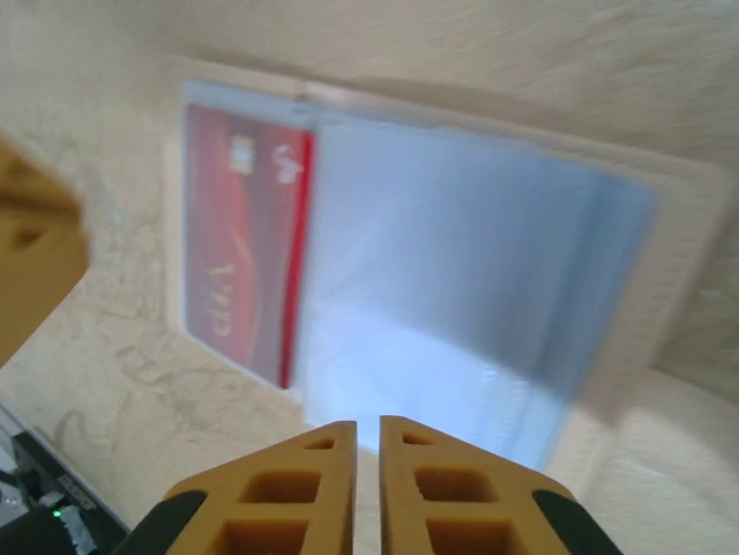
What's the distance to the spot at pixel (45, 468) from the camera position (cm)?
approx. 34.3 centimeters

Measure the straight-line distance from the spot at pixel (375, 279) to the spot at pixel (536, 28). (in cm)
approx. 7.0 centimeters

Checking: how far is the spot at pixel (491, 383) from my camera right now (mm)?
approx. 113 millimeters

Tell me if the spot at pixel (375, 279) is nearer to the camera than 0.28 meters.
yes

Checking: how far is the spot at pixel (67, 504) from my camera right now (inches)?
approx. 12.7 inches

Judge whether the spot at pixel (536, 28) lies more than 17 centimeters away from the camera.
no

